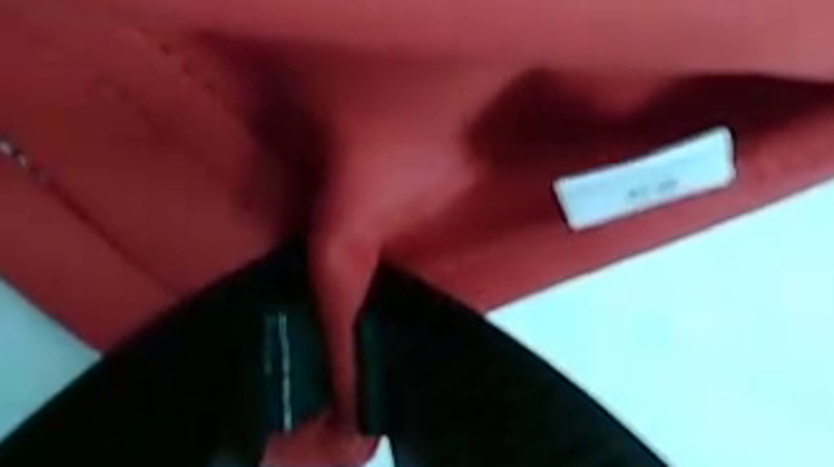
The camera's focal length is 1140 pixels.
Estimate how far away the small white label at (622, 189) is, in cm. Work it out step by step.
Real size ≈ 1.9 cm
Edges: (560, 210), (732, 153)
Size in the image = sqrt((732 - 560)^2 + (210 - 153)^2) = 181 px
Distance from the camera = focal length * real size / size in the image = 1140 * 1.9 / 181 = 12.0 cm
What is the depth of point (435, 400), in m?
0.101
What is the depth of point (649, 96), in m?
0.123
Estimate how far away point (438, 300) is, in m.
0.117
